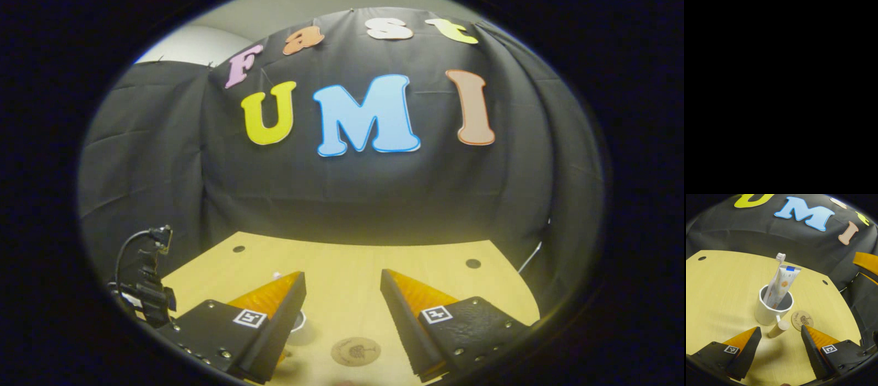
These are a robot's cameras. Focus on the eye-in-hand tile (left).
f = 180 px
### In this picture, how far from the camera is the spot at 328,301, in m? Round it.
Roughly 0.32 meters.

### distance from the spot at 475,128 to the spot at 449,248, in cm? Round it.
Roughly 45 centimeters.

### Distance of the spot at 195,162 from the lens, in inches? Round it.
Roughly 29 inches.

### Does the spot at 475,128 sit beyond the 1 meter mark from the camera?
Nope.

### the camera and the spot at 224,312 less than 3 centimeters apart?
Nope.

